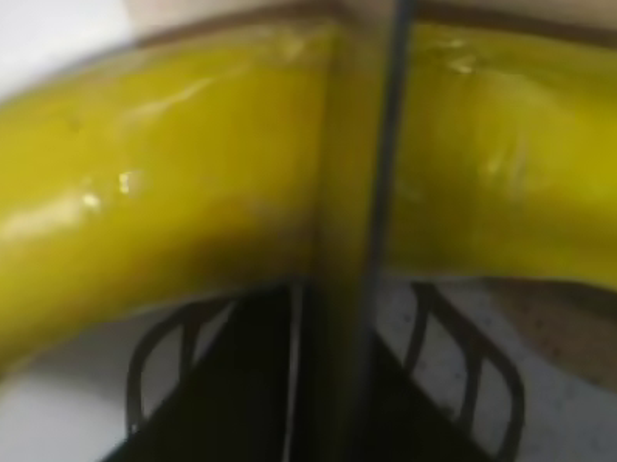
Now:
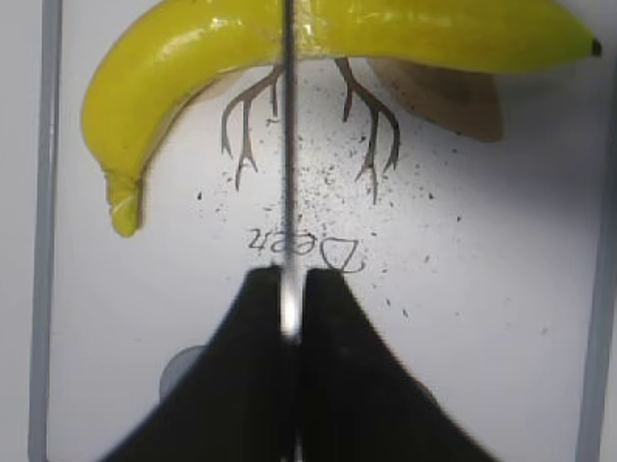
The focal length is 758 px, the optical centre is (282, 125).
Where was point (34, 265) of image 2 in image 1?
out of view
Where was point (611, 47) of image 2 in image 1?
out of view
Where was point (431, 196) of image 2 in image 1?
out of view
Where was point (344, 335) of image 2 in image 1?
on the gripper
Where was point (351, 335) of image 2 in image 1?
on the gripper
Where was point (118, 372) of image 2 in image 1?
out of view
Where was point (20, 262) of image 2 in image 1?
out of view
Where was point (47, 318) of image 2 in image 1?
out of view
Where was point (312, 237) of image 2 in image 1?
out of view
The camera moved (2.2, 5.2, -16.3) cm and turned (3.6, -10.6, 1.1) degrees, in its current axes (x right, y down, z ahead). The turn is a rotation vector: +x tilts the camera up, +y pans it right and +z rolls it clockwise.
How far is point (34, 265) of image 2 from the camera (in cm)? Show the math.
Match in image 1: out of view, so can't triangulate
Depth by eye ≈ 31.5 cm
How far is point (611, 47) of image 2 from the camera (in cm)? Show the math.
Match in image 1: out of view, so can't triangulate
Depth by eye ≈ 26.9 cm
